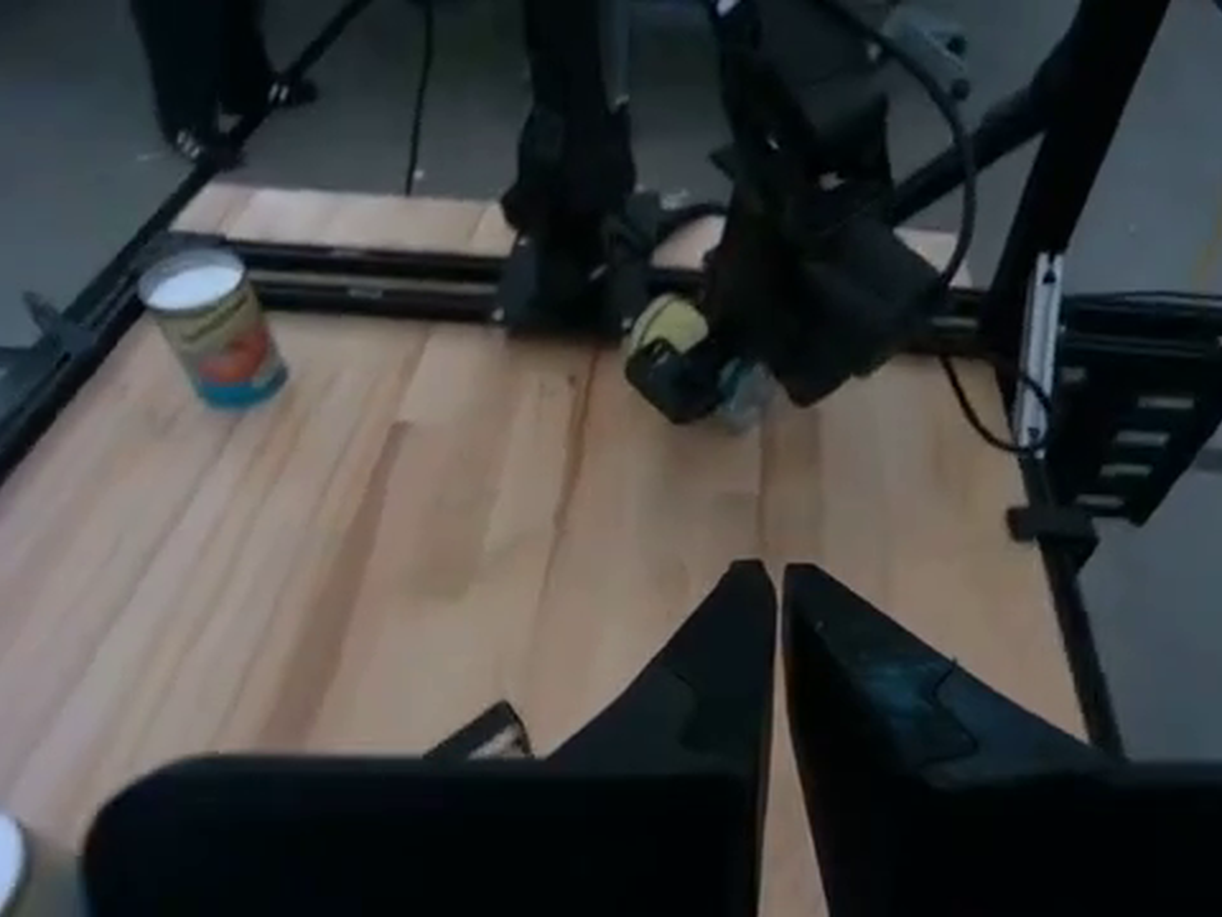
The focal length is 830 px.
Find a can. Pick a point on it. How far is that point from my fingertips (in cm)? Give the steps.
Where the fingertips would meet: at (789, 610), depth ≈ 11.0 cm
Can: at (194, 291), depth ≈ 56.7 cm
Ahead = object depth - fingertip depth = 56.7 - 11.0 = 45.7 cm
Right of the fingertips ≈ -37.0 cm
Down from the fingertips ≈ -14.1 cm
Distance = sqrt(ahead^2 + right^2 + down^2) = sqrt(45.7^2 + (-37.0)^2 + (-14.1)^2) = 60.5 cm
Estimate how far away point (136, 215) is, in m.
2.291
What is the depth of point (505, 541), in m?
0.557
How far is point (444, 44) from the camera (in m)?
3.142
